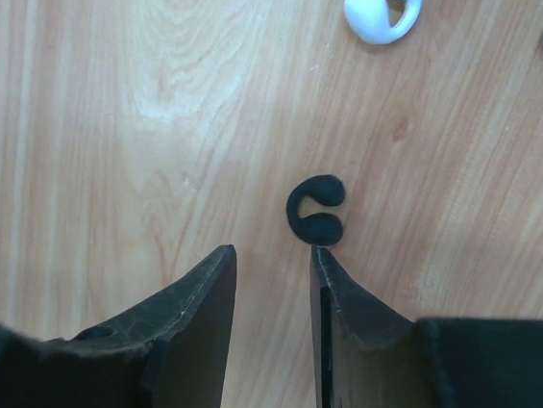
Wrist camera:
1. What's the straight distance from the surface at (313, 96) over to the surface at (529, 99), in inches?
3.1 inches
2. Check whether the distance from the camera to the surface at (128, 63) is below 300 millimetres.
yep
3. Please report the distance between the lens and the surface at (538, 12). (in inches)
5.5 inches
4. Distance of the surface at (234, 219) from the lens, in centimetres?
16.8 centimetres
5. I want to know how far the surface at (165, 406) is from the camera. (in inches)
2.8 inches
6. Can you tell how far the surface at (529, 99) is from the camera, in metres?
0.147 metres
